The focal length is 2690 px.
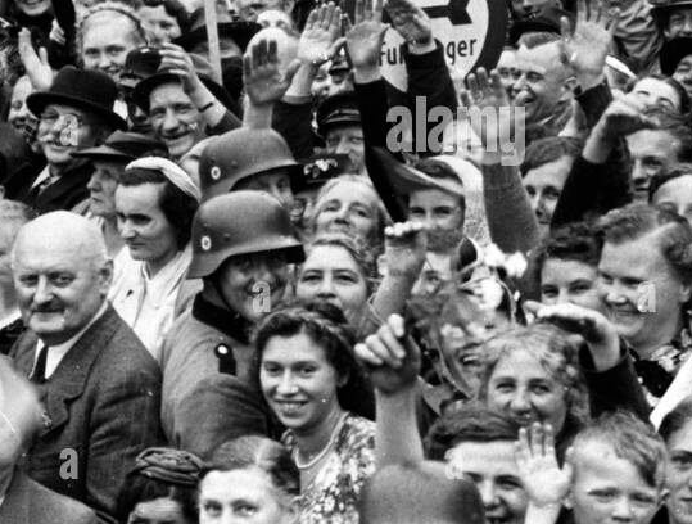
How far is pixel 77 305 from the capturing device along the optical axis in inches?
266

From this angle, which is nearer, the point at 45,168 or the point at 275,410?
the point at 275,410

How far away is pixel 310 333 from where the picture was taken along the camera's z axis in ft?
20.1

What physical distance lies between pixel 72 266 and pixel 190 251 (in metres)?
0.70

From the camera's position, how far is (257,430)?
6.35 meters

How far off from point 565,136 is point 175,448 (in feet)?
7.19

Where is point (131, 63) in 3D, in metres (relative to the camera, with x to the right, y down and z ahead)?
(-0.73, -0.67, 9.16)

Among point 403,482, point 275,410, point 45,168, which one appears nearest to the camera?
point 403,482

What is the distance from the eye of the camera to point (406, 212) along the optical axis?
7.32 m

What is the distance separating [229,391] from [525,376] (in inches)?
35.8

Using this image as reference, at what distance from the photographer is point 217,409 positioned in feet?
20.9

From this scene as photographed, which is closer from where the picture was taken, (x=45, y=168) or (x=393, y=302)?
(x=393, y=302)

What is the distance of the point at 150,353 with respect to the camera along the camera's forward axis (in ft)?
22.5

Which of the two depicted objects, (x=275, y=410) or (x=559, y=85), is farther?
(x=559, y=85)

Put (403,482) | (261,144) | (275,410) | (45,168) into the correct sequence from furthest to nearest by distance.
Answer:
(45,168) → (261,144) → (275,410) → (403,482)

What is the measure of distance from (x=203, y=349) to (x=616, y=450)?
5.40 ft

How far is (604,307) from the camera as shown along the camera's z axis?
258 inches

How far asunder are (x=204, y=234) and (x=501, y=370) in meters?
1.43

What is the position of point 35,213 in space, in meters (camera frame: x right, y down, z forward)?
(-0.93, -0.14, 8.09)

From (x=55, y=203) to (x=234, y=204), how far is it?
150 cm

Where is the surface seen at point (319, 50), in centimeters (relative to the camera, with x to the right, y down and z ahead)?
(-8, -66, 844)

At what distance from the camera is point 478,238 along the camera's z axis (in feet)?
24.6

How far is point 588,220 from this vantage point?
22.9 ft
